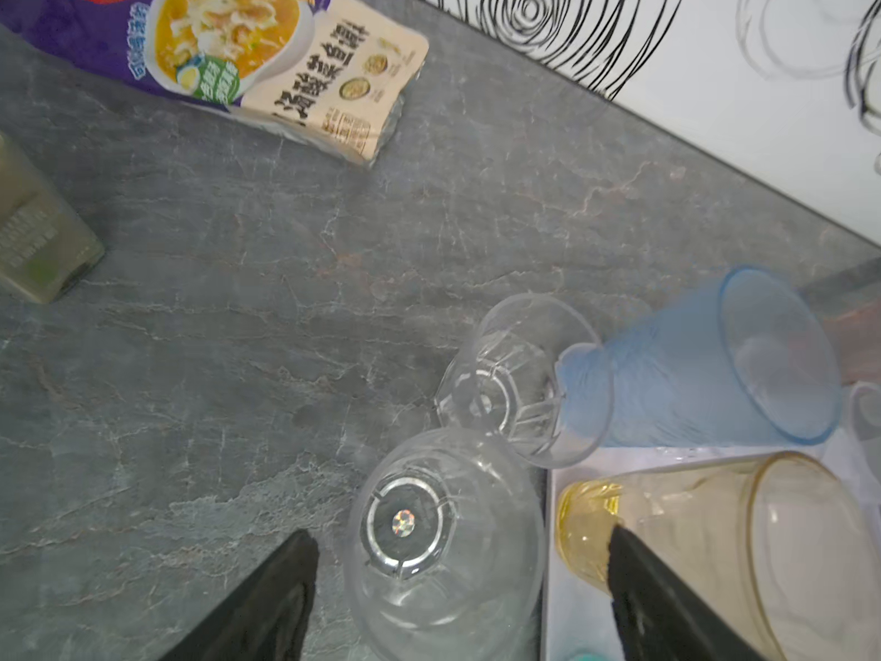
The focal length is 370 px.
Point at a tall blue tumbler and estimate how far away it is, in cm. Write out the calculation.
Location: (725, 367)
Edge pixels: (721, 278), (723, 445)
Size in the image = √((723 - 721)² + (445 - 278)²) = 167 px
Real size ≈ 7.5 cm
Distance = focal length · real size / size in the image = 370 · 7.5 / 167 = 16.6 cm
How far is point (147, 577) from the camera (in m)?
0.178
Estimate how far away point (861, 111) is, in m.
0.463
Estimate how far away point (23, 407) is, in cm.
18.0
